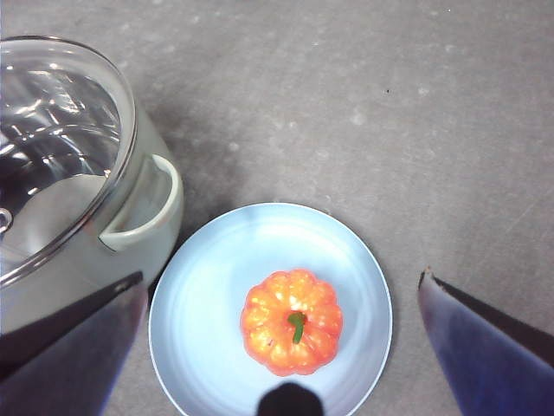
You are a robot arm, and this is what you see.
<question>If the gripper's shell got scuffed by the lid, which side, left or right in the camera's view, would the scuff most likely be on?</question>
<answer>left</answer>
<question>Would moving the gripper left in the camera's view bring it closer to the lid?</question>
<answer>yes</answer>
